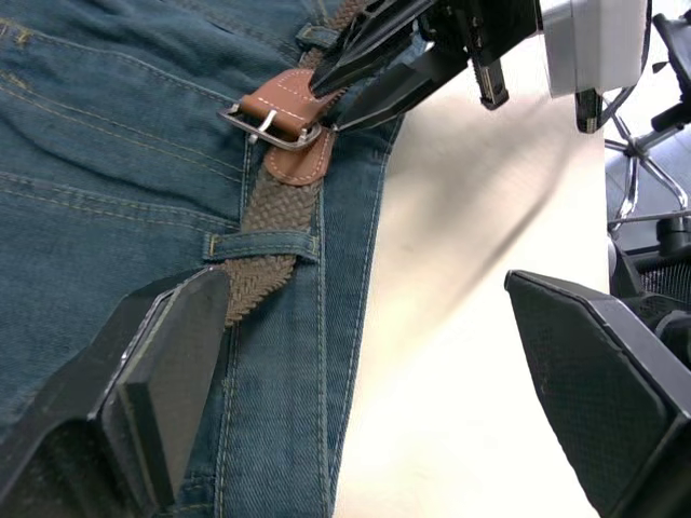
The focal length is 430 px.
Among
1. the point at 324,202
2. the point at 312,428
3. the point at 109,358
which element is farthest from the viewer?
the point at 324,202

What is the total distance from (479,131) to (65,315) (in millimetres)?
247

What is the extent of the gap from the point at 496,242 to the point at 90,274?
20.5cm

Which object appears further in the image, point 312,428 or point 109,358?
point 312,428

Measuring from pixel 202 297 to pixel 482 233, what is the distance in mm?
192

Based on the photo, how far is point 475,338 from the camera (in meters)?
0.217

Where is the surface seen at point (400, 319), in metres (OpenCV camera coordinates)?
(0.027, 0.031, 0.210)

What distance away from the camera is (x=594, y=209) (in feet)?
0.892

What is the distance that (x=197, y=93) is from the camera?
218 mm

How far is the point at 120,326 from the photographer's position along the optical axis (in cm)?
6.7

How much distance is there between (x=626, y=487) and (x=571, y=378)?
1.8cm

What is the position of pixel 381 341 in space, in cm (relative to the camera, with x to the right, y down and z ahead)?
(1.8, 4.0, 20.3)

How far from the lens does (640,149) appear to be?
3.295ft

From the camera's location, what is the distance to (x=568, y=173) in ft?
0.912

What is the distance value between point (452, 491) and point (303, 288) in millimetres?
112

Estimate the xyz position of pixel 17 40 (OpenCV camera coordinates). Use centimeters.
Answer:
(-16.1, -10.7, 20.8)

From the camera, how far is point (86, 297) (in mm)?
174

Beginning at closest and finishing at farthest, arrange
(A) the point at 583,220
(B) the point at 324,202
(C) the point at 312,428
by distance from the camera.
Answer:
(C) the point at 312,428, (B) the point at 324,202, (A) the point at 583,220

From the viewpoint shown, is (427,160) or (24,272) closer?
(24,272)

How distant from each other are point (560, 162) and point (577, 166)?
1.3 centimetres

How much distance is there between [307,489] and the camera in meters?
0.150

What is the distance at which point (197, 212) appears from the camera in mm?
198

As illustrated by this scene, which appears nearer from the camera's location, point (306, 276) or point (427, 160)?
point (306, 276)
